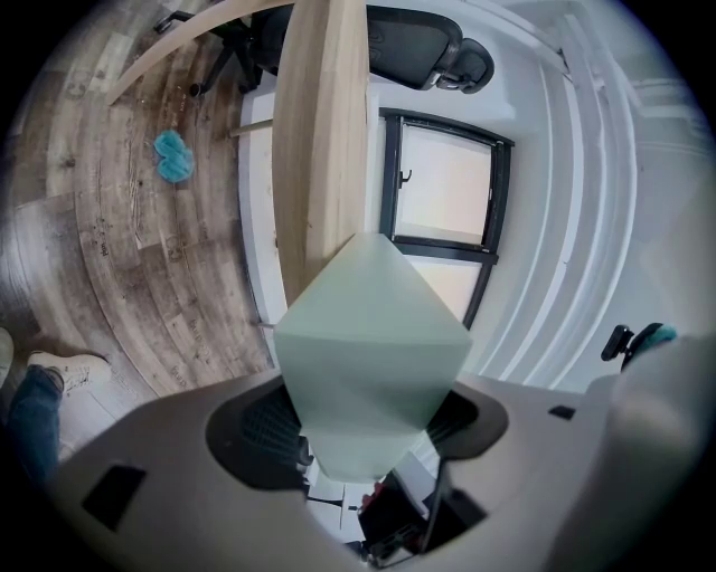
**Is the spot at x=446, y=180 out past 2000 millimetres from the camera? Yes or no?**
No

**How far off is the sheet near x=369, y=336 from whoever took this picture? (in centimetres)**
4.7 centimetres

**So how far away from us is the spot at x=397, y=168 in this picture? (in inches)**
35.6 inches

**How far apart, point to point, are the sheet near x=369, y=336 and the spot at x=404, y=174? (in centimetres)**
118.0 centimetres

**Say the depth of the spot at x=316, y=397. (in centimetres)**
5.7 centimetres

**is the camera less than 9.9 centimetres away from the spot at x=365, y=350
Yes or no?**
Yes

